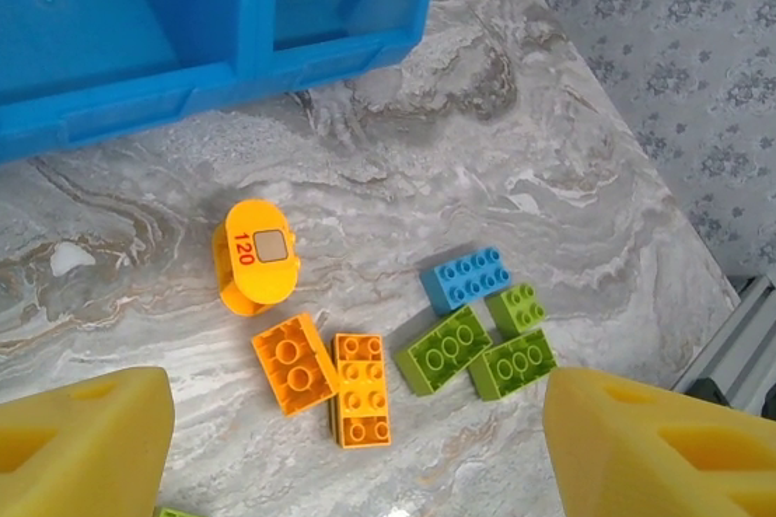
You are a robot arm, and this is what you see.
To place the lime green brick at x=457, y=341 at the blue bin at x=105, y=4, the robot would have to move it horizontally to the left in the image.
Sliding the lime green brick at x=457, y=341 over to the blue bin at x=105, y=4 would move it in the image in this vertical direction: up.
